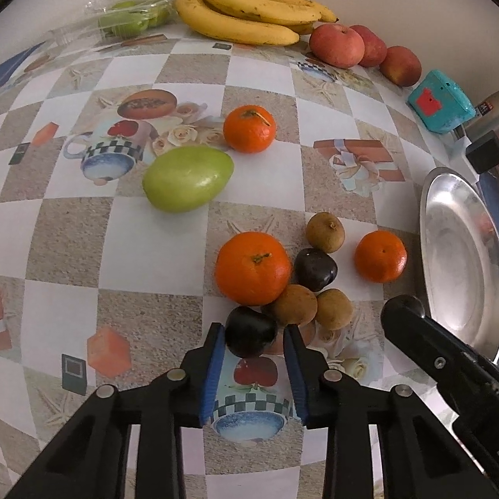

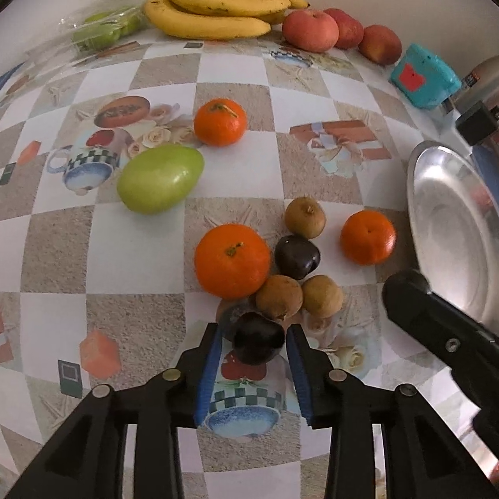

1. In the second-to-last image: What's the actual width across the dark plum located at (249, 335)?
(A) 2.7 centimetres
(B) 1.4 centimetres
A
